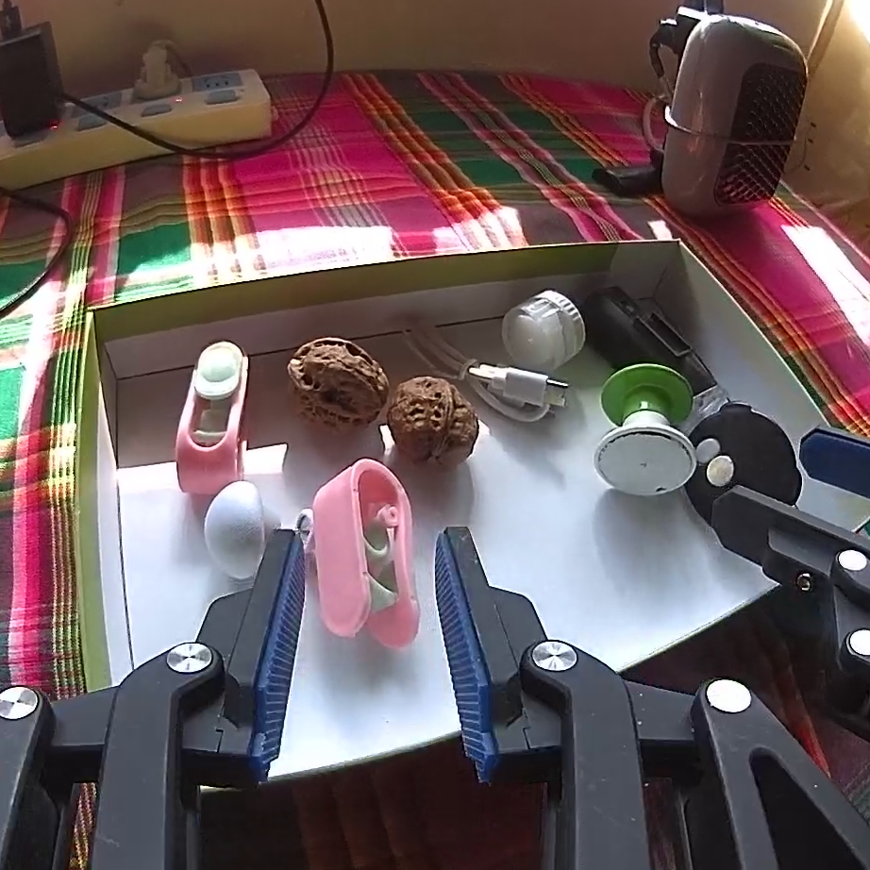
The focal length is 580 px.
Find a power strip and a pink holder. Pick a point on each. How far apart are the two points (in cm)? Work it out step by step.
Power strip: pixel (223, 108), depth ≈ 31.4 cm
Pink holder: pixel (364, 495), depth ≈ 15.8 cm
Gap in the image plane ≈ 22.0 cm
Depth gap = 31.4 - 15.8 = 15.6 cm
Distance = √(gap in the image plane² + depth gap²) = √(22.0² + 15.6²) = 27.0 cm
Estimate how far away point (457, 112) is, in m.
0.39
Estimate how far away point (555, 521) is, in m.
0.18
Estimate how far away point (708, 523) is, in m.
0.17
